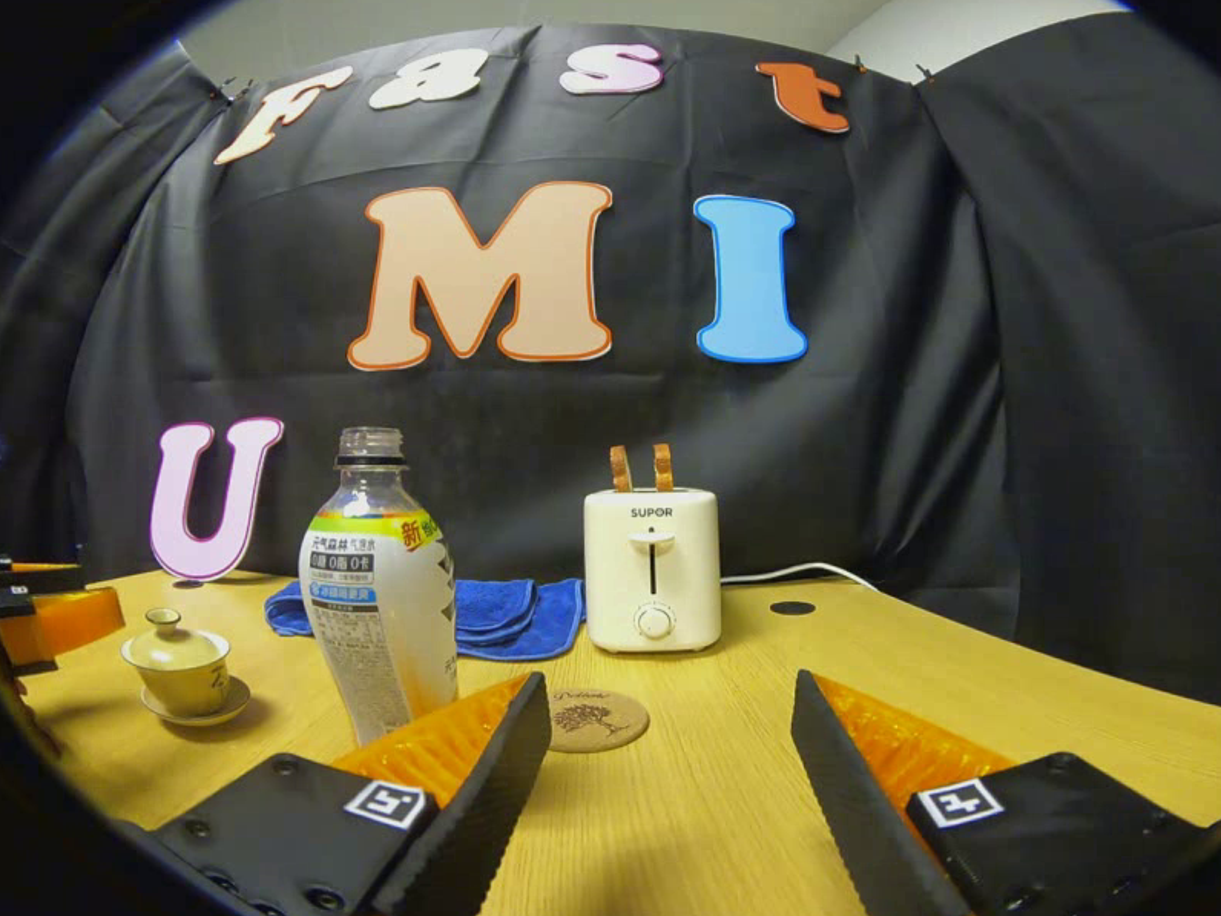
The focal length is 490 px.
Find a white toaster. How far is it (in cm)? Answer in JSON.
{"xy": [646, 528], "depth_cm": 43.1}
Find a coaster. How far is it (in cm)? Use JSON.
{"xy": [597, 715], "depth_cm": 30.2}
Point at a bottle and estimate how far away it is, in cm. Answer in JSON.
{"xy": [379, 589], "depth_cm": 13.1}
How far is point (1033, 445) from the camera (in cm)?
65.8
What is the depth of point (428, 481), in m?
0.627
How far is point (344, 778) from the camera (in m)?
0.063
